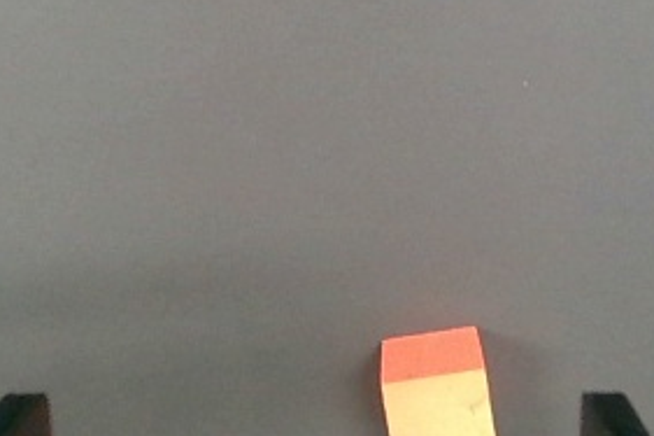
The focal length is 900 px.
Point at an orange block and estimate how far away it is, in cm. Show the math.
Position in the image: (436, 395)
Edges: (387, 412), (488, 396)
Apparent span = √((488 - 387)² + (412 - 396)²) = 102 px
True span ≈ 5.8 cm
Depth = focal length · true span / apparent span = 900 · 5.8 / 102 = 51.2 cm
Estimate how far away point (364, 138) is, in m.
0.547
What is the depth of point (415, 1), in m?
0.532
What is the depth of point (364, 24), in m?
0.535
